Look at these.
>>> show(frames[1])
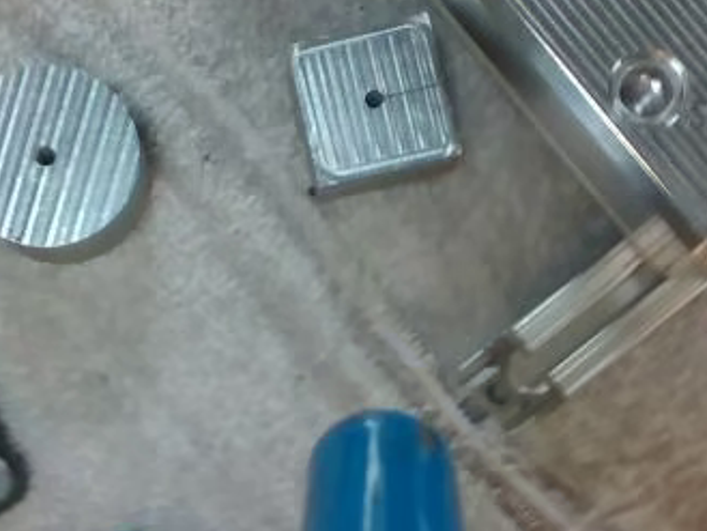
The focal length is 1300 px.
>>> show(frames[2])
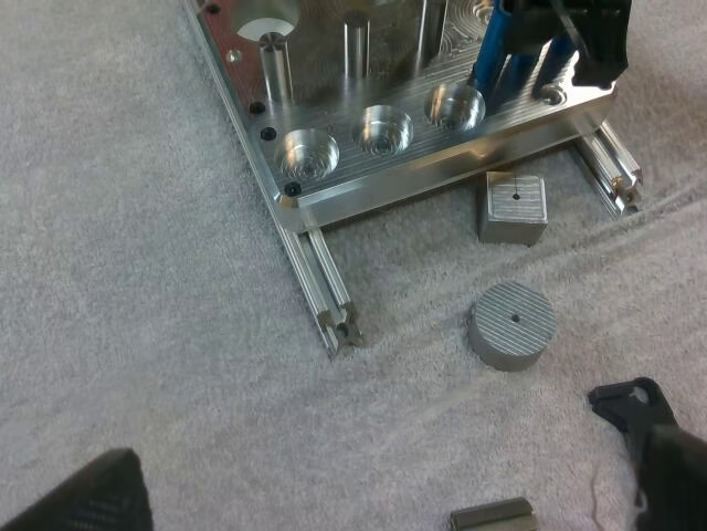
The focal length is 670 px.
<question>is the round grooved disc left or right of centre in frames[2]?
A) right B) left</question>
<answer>A)</answer>
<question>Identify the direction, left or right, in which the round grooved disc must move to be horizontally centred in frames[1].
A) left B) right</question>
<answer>B)</answer>
